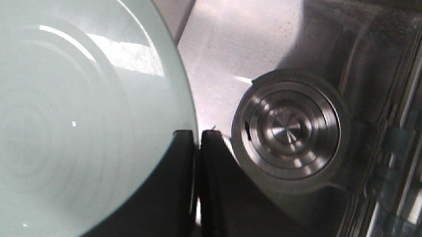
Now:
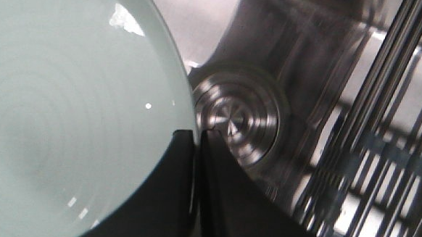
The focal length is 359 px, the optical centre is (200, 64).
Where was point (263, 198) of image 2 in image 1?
on the gripper
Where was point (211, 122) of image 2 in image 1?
[268, 132]
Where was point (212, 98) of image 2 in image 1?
[266, 108]
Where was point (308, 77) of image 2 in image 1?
[365, 77]
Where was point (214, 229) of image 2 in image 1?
on the gripper
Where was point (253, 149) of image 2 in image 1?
[316, 156]
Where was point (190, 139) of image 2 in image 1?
on the gripper
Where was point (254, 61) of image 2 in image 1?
[304, 67]
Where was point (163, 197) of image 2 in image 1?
on the gripper
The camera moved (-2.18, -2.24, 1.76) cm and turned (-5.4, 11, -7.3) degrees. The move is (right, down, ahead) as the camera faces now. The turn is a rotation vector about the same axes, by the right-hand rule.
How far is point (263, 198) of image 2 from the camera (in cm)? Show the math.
Same point in image 1: it moves with the camera, so can't triangulate
Depth ≈ 7.8 cm
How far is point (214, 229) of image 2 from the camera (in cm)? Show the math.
Same point in image 1: it moves with the camera, so can't triangulate
Depth ≈ 6.8 cm
